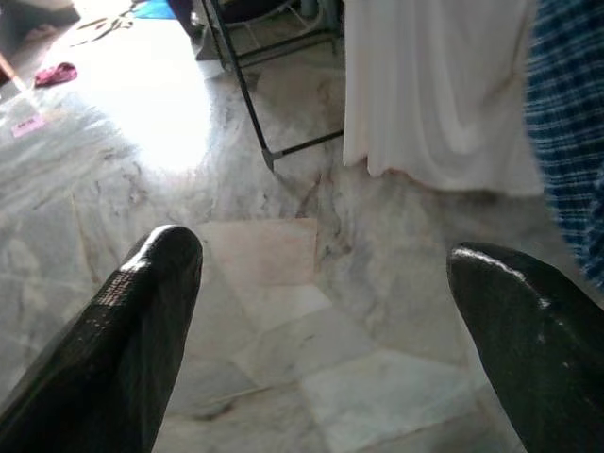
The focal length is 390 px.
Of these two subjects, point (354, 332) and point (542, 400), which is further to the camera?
point (354, 332)

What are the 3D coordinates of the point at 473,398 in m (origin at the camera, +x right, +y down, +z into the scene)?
(0.306, 0.315, 0.688)

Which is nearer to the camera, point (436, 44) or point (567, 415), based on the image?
point (567, 415)

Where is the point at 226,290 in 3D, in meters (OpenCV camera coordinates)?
(-0.189, 0.156, 0.915)

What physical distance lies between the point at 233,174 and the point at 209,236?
0.25m

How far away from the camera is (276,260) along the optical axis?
3.114 feet

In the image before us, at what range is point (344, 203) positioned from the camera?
1037 mm

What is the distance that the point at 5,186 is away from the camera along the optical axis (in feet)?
4.43

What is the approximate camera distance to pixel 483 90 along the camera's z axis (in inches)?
27.69

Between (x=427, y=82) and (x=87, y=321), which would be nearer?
(x=87, y=321)

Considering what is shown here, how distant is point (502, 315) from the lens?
77 mm

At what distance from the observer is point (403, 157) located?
88.8cm

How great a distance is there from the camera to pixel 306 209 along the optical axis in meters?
1.04

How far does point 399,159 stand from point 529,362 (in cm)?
86.4

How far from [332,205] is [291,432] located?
56.3 cm

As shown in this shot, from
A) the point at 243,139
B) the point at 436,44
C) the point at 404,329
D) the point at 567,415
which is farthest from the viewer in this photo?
the point at 243,139

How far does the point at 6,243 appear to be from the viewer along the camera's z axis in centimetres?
114.6

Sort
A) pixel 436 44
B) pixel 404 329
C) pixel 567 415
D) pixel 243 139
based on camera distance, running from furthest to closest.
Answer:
pixel 243 139, pixel 404 329, pixel 436 44, pixel 567 415

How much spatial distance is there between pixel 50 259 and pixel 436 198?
1.08m

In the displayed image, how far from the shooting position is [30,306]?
968 mm

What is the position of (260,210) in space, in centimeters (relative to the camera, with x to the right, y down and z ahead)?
(-12.3, -4.0, 106.8)

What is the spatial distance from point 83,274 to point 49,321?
0.457ft
